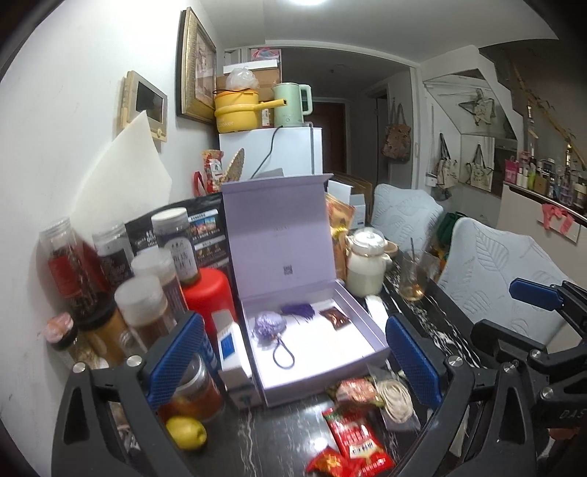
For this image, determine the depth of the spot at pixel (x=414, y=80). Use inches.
55 inches
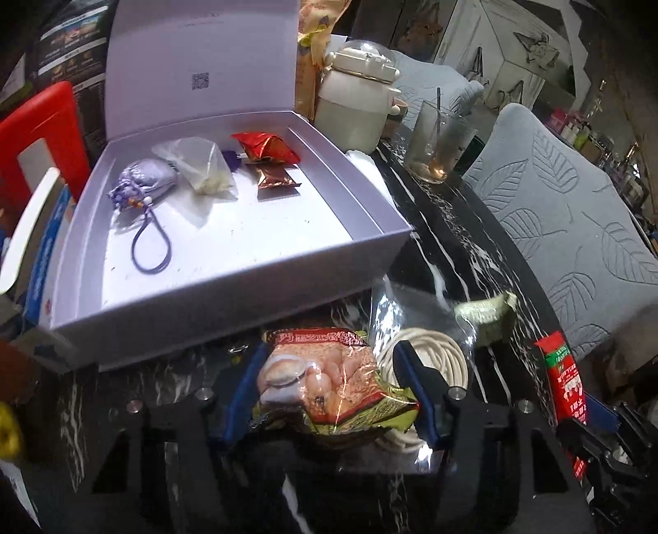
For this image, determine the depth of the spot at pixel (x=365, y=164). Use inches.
11 inches
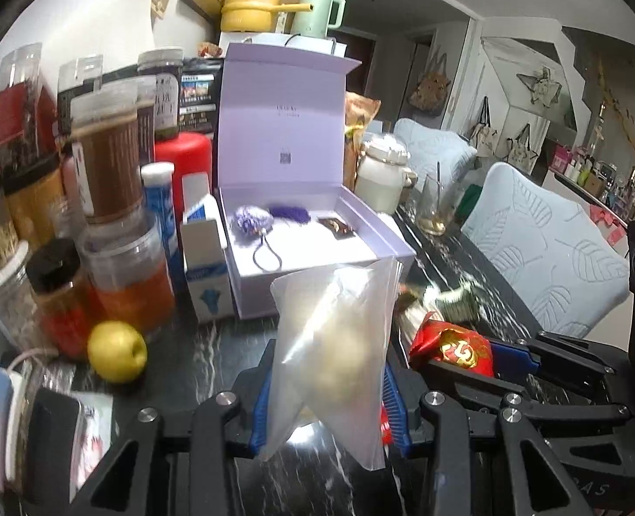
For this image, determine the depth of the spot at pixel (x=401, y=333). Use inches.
10 inches
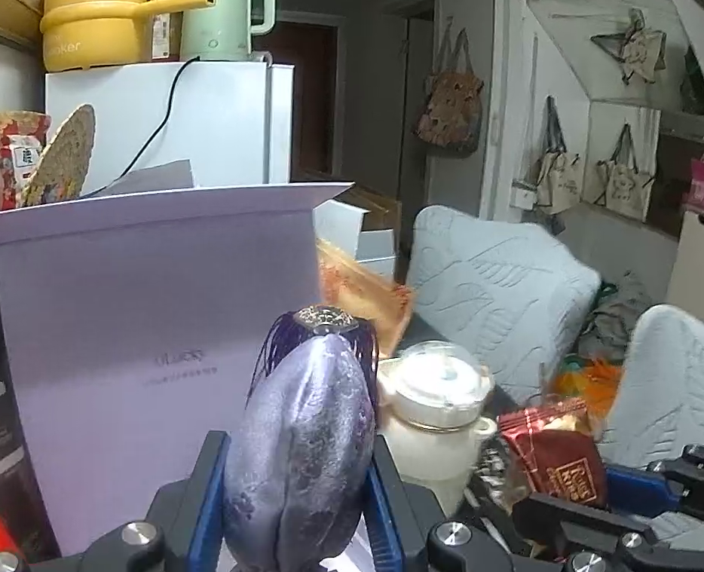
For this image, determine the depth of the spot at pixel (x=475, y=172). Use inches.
83 inches
